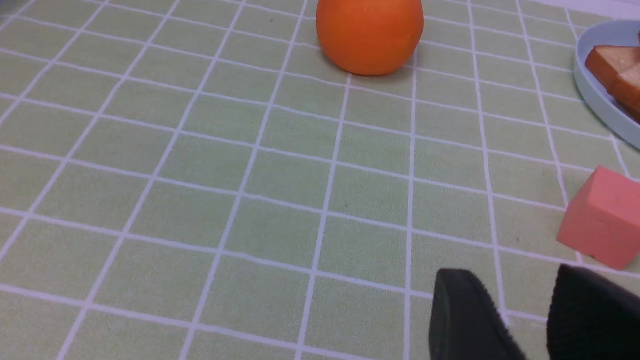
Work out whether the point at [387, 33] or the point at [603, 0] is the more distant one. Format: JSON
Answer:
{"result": "point at [603, 0]"}
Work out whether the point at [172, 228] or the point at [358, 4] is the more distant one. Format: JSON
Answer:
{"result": "point at [358, 4]"}
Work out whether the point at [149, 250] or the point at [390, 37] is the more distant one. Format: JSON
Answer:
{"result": "point at [390, 37]"}
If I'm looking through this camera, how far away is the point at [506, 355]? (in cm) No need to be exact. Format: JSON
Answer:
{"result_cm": 8}
